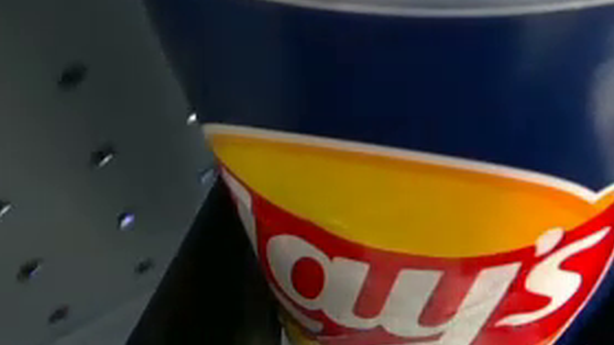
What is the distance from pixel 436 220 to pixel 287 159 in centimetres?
1.4

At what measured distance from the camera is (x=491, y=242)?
64 mm

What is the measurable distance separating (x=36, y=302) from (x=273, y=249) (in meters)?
0.137

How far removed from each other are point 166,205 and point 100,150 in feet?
0.100

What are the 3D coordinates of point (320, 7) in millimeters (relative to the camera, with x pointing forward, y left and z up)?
(47, -1, 11)

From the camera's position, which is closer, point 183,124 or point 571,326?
point 571,326

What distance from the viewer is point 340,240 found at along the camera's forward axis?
0.067 m

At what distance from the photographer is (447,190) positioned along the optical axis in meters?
0.059

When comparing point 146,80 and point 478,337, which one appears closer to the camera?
point 478,337

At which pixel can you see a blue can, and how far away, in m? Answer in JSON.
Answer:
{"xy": [417, 51], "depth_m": 0.048}

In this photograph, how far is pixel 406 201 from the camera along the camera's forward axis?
2.38 inches

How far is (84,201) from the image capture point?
174mm

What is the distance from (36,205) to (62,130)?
0.022 metres

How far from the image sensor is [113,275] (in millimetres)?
203

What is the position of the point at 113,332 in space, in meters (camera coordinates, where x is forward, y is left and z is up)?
(0.222, 0.058, -0.048)

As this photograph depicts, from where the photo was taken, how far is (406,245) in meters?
0.065

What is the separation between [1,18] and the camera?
0.129 meters

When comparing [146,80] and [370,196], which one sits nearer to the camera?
[370,196]
